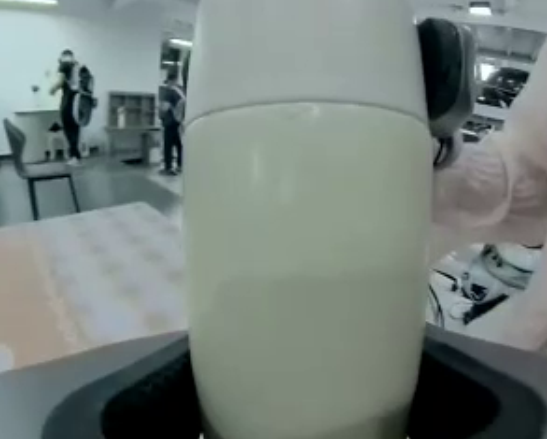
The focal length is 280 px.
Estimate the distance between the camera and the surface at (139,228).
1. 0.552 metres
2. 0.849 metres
1

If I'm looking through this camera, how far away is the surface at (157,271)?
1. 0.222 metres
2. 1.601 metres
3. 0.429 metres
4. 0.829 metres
3

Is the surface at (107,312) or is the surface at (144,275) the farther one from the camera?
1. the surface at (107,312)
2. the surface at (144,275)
2

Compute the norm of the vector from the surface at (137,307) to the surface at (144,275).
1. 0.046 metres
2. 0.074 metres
2

